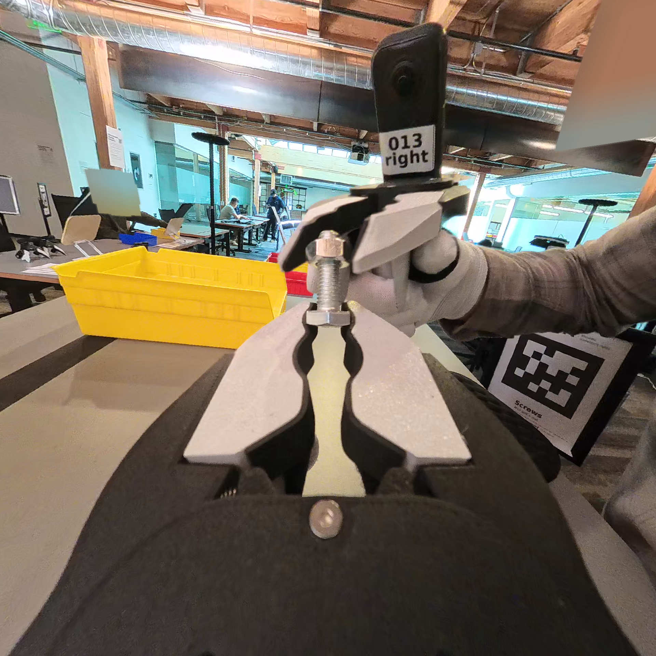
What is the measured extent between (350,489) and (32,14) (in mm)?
4901

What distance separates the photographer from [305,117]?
364.5 cm

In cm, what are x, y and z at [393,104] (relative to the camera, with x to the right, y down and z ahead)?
(4.4, -15.0, 18.5)

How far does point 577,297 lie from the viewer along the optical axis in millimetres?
310

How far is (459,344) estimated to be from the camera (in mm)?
3279

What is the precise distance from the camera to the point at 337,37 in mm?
3154

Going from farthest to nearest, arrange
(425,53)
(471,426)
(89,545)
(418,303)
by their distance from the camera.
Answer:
(418,303) → (425,53) → (471,426) → (89,545)

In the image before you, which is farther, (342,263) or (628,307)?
(628,307)

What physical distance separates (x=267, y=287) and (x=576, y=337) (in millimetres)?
646

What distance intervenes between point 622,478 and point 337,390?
0.990ft

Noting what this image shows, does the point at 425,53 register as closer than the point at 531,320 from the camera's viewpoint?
Yes

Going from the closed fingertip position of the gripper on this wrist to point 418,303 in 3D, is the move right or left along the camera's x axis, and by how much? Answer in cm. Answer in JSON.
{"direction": "right", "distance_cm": 7.3}

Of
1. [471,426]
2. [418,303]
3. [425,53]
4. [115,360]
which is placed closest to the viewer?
[471,426]

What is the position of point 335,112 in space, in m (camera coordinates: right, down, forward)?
(0.101, -2.822, 3.611)

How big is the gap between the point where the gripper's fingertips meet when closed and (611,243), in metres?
0.359

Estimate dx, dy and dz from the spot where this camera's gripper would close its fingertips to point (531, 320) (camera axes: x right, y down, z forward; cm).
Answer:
(22.9, 0.3, 16.7)

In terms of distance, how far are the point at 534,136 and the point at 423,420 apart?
5.387m

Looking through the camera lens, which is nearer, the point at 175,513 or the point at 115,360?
the point at 175,513

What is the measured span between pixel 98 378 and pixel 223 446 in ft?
1.195

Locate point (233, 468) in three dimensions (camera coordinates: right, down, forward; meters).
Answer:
(-0.021, 0.031, 0.061)

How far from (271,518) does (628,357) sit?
2.362ft

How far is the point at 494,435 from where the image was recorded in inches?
2.66

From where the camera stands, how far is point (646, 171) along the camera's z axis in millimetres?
4156

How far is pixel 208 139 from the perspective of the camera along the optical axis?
120.74 inches

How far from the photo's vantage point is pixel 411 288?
0.694 feet

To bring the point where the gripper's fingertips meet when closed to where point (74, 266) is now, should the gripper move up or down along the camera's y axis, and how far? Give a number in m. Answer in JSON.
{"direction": "up", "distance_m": 0.076}

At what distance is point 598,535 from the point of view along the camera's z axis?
0.234 meters
